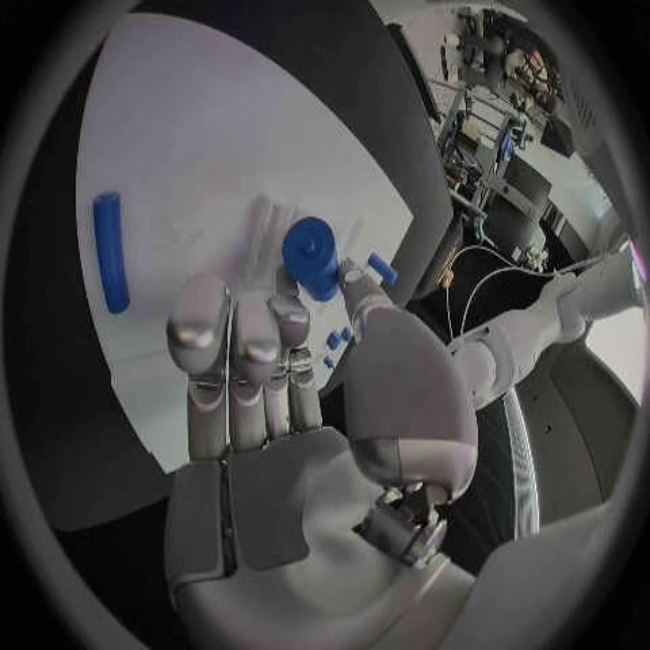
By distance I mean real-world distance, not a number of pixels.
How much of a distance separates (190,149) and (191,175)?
1.2 cm

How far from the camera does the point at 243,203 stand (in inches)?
4.00

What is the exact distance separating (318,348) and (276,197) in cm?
21.0

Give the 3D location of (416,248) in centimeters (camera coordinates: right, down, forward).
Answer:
(23.0, -14.4, 38.5)

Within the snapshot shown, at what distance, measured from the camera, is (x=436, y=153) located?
0.214 meters

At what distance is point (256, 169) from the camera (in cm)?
9.5

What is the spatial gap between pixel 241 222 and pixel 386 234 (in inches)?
8.20

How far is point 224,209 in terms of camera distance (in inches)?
3.75

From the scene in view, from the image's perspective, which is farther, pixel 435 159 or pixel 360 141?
pixel 435 159

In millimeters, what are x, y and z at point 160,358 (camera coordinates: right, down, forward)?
(-127, 22, 111)

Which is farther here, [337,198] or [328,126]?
[337,198]

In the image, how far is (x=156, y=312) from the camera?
9.4 centimetres

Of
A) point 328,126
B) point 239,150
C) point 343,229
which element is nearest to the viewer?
point 239,150

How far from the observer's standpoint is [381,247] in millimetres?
253

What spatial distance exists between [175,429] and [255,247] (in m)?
0.190

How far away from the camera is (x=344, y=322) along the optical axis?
1.012 ft

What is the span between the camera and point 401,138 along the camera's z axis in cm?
15.5

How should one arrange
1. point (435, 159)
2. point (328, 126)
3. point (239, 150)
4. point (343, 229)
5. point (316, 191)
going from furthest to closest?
point (435, 159)
point (343, 229)
point (316, 191)
point (328, 126)
point (239, 150)

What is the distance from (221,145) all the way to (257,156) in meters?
0.024

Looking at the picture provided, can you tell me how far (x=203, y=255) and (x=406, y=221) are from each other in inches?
11.79

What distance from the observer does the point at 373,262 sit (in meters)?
0.234

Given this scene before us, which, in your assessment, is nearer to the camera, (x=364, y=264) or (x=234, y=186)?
(x=234, y=186)

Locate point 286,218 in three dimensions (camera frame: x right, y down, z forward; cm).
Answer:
(-2.6, -6.4, 12.9)
